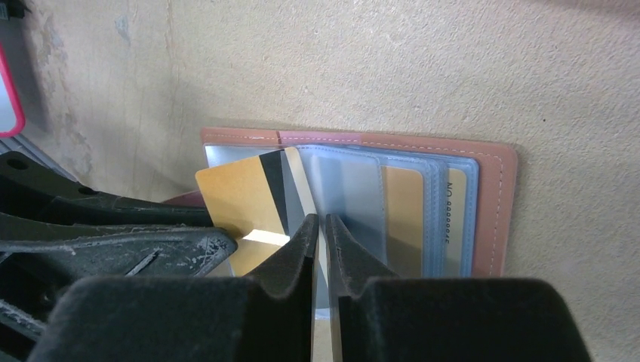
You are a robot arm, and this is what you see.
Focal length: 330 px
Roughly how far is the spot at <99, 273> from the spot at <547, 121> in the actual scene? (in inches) Approx. 7.3 inches
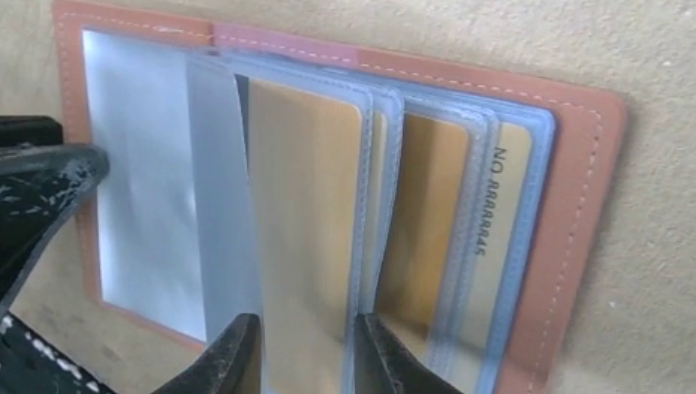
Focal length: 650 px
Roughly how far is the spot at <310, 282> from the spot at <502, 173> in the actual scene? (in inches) Approx. 2.3 inches
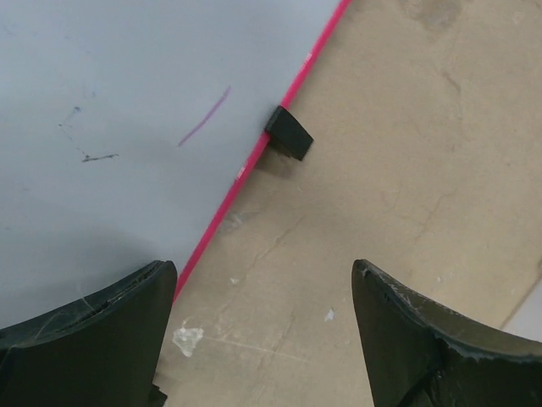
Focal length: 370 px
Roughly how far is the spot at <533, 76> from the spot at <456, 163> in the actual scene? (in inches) Approx. 3.2 inches
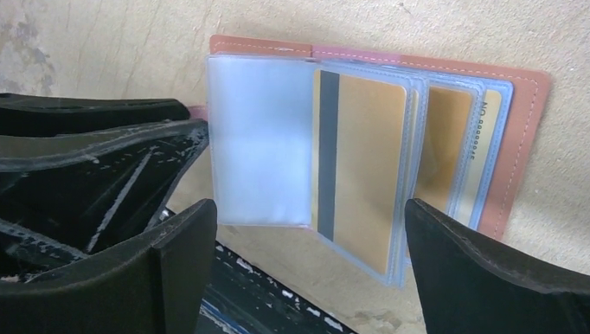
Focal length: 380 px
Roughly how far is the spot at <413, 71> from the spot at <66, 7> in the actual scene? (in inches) Approx. 9.4 inches
